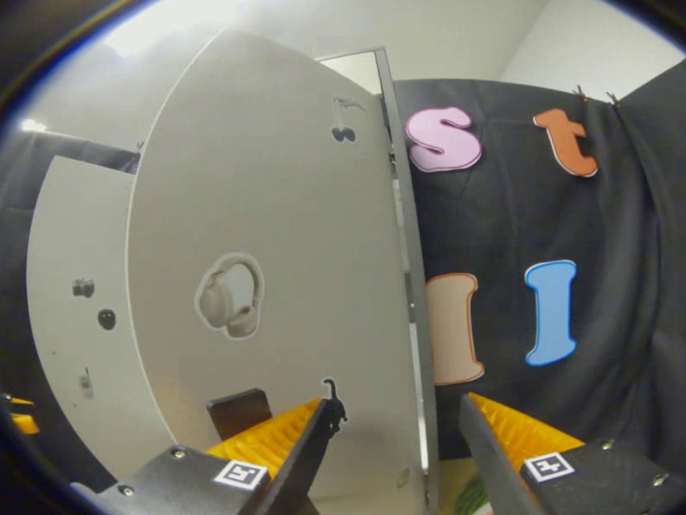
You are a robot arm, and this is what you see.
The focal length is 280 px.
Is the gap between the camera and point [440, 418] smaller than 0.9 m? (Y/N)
Y

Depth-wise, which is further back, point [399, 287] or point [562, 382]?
Point [562, 382] is deeper.

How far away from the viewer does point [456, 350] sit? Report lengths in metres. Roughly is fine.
Its depth is about 0.60 m.

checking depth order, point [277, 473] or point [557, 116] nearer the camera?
Point [277, 473], it seems.

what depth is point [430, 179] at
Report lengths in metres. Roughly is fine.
Roughly 0.65 m from the viewpoint.

